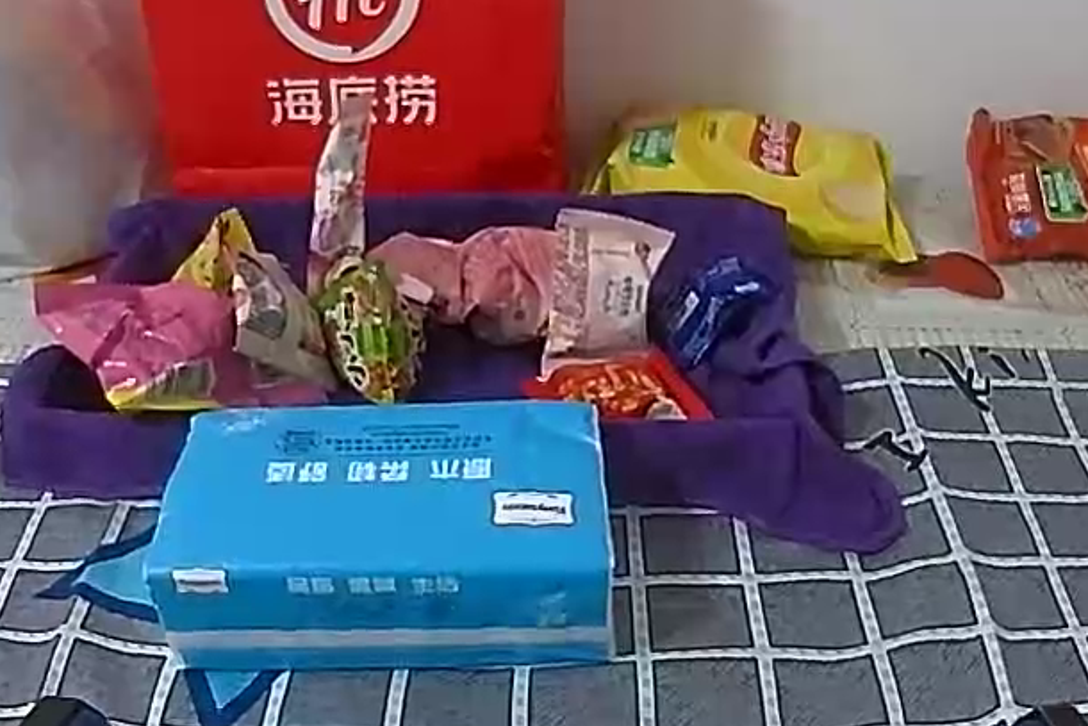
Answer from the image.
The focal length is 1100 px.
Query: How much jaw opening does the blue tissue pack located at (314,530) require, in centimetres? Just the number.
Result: 9.3
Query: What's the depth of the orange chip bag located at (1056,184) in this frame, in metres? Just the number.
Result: 0.615
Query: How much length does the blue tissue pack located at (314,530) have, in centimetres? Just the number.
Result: 15.3
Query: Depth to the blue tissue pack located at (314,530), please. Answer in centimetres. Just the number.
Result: 35.4
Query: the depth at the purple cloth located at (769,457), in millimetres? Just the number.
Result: 426
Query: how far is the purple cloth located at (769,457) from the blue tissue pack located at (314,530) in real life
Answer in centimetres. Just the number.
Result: 17.9
